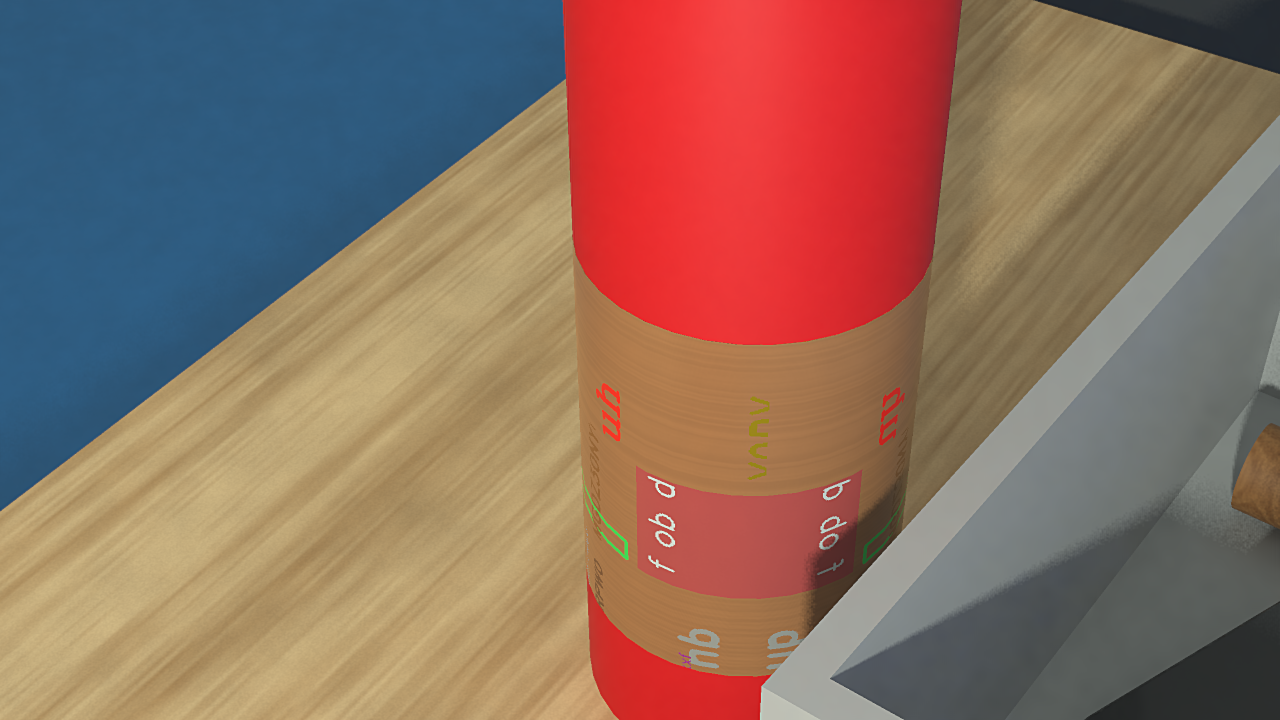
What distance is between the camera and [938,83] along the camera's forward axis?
40.4 centimetres

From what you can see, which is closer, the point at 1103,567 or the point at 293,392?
the point at 1103,567

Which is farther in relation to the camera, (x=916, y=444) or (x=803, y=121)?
(x=916, y=444)

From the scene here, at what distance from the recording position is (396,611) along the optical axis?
0.57 meters

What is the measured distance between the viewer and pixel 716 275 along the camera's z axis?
41.3 cm

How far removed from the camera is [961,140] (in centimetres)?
76.2

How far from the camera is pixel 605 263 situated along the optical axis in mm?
432

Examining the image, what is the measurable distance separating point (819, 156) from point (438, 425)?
272mm

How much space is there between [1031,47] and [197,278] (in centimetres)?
113.0

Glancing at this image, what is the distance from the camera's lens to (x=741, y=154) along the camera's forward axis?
391mm

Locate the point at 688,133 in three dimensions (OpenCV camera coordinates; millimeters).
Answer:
(10, -47, 391)

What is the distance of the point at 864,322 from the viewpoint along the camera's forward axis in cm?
42.9

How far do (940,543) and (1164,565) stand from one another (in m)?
0.18

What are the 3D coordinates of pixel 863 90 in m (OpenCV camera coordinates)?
(0.046, -0.055, 0.386)

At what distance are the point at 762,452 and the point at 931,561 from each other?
5.0 cm

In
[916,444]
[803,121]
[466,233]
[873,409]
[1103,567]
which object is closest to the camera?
[803,121]

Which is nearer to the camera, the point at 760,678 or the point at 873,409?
the point at 873,409

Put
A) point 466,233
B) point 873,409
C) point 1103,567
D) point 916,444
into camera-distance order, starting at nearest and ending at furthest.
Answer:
point 873,409 → point 1103,567 → point 916,444 → point 466,233

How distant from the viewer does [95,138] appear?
1.96 metres

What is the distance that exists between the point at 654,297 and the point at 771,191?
43mm

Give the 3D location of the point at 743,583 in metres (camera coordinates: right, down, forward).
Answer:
(0.026, 0.057, 0.476)

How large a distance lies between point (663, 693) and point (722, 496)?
0.08 metres

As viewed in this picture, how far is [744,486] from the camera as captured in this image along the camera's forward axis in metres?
0.45
